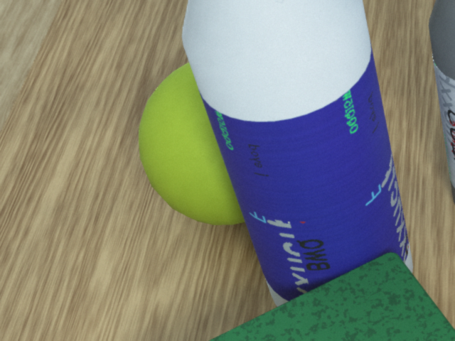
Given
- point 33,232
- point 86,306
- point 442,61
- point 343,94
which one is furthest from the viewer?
point 33,232

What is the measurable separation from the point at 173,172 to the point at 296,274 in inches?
2.97

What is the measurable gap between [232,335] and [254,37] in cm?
12.2

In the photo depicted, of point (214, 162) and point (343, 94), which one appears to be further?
point (214, 162)

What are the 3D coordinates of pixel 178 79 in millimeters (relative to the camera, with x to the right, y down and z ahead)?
(-22, -41, 457)

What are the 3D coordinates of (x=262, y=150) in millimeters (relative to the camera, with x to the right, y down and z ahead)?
(12, -7, 358)

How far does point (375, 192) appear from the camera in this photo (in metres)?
0.38

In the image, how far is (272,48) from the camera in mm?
328

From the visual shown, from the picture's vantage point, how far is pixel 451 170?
44.0 cm

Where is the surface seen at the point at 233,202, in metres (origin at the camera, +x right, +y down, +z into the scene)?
(0.003, 0.014, 0.446)

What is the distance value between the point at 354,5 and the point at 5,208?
26.1 cm

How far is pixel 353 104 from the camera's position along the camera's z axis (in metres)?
0.35

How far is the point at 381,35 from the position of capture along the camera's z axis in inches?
21.95

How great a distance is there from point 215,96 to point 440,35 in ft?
0.31

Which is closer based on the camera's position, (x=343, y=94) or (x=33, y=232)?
(x=343, y=94)

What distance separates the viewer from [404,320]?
14.75 inches

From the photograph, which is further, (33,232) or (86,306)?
(33,232)

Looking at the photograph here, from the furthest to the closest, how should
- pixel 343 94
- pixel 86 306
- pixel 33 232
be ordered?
pixel 33 232, pixel 86 306, pixel 343 94

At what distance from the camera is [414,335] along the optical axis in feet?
1.21

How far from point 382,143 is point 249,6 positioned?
0.281 feet

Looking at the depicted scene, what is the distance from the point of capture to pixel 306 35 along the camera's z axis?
0.33 m

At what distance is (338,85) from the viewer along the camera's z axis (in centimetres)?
34.3

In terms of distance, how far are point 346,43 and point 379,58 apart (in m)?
0.21
